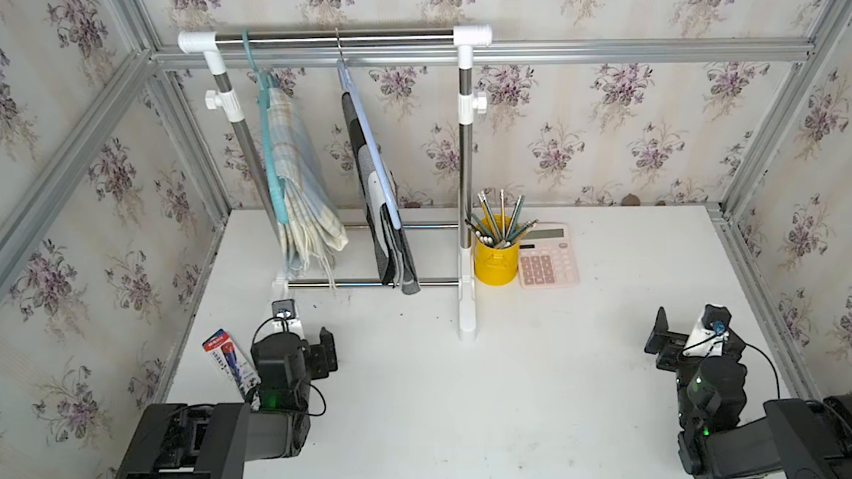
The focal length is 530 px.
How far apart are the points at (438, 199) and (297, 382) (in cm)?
63.0
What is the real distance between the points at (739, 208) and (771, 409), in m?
0.845
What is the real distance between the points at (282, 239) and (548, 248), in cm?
54.1
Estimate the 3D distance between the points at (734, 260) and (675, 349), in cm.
46.0
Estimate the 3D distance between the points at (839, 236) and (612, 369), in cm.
47.5
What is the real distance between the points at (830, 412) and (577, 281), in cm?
58.1
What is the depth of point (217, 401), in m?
0.928
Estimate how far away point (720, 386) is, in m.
0.689
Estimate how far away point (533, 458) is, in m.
0.868
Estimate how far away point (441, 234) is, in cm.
115.9
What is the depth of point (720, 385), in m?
0.690
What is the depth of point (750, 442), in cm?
60.7
